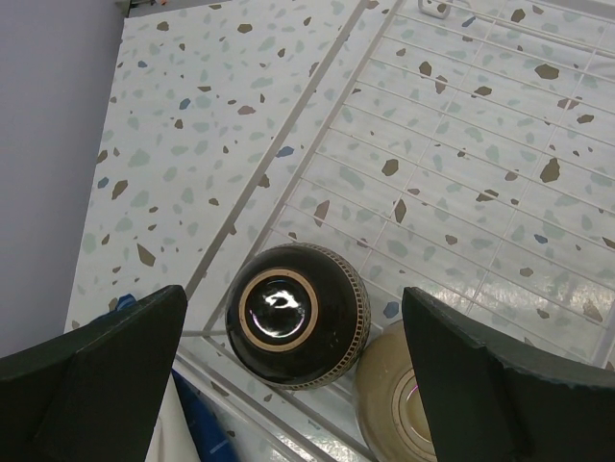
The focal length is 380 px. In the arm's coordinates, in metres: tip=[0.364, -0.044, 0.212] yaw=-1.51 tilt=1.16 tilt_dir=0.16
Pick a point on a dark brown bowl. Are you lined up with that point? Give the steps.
Dark brown bowl: at (298, 312)
Spot straight below the gripper: (334, 317)
Error right in the image ≈ -0.022 m
Error up in the image ≈ 0.003 m
Image right, in the arm's axes = (cos(yaw), sin(yaw)) = (cos(-1.51), sin(-1.51)) = (0.061, -0.998)
Image up, in the arm's axes = (-sin(yaw), cos(yaw)) = (0.998, 0.061)
Move = error right * image right + error up * image up = -0.022 * (0.061, -0.998) + 0.003 * (0.998, 0.061) = (0.002, 0.022) m
Goal = tip + move = (0.364, -0.044) + (0.002, 0.022) = (0.366, -0.022) m
Distance to move = sqrt(0.002^2 + 0.022^2) = 0.022 m
Lined up (within 0.02 m)? 0.022 >= 0.02, so no
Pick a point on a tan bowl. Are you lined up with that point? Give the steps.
Tan bowl: at (391, 418)
Spot straight below the gripper: (334, 317)
Error right in the image ≈ 0.033 m
Error up in the image ≈ -0.057 m
Image right, in the arm's axes = (cos(yaw), sin(yaw)) = (cos(-1.51), sin(-1.51)) = (0.061, -0.998)
Image up, in the arm's axes = (-sin(yaw), cos(yaw)) = (0.998, 0.061)
Move = error right * image right + error up * image up = 0.033 * (0.061, -0.998) + (-0.057) * (0.998, 0.061) = (-0.055, -0.036) m
Goal = tip + move = (0.364, -0.044) + (-0.055, -0.036) = (0.309, -0.080) m
Distance to move = sqrt((-0.055)^2 + (-0.036)^2) = 0.066 m
Lined up (within 0.02 m)? 0.066 >= 0.02, so no
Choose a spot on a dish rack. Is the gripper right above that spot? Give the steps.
Dish rack: at (455, 173)
Spot straight below the gripper: (334, 317)
Error right in the image ≈ 0.101 m
Error up in the image ≈ 0.136 m
Image right, in the arm's axes = (cos(yaw), sin(yaw)) = (cos(-1.51), sin(-1.51)) = (0.061, -0.998)
Image up, in the arm's axes = (-sin(yaw), cos(yaw)) = (0.998, 0.061)
Move = error right * image right + error up * image up = 0.101 * (0.061, -0.998) + 0.136 * (0.998, 0.061) = (0.142, -0.093) m
Goal = tip + move = (0.364, -0.044) + (0.142, -0.093) = (0.506, -0.137) m
Distance to move = sqrt(0.142^2 + (-0.093)^2) = 0.170 m
Lined up (within 0.02 m)? 0.170 >= 0.02, so no
